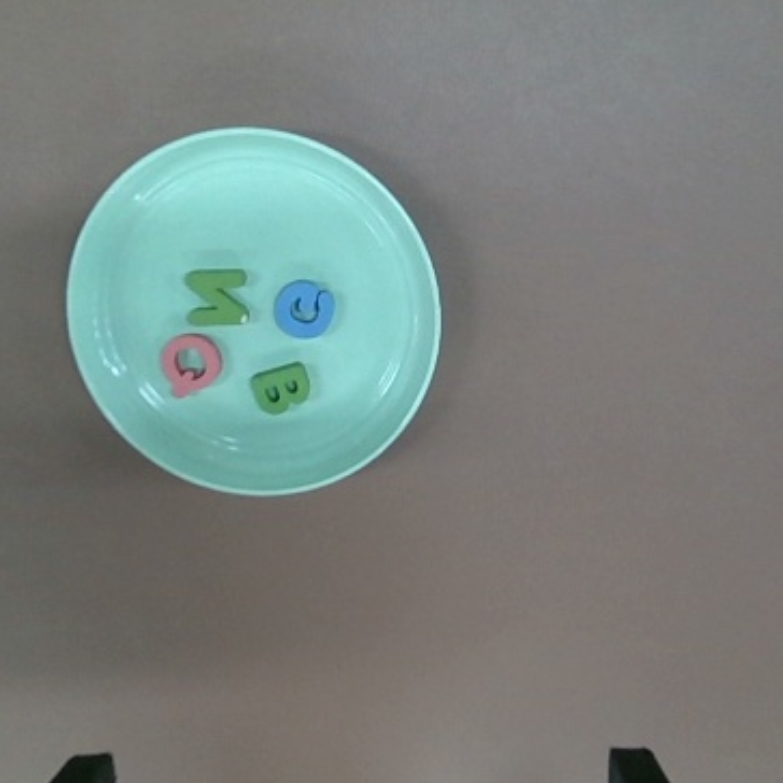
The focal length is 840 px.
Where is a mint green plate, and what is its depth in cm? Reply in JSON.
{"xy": [267, 209], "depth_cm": 44.5}
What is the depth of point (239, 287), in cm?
46.0
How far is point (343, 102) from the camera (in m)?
0.43
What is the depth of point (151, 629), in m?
0.54
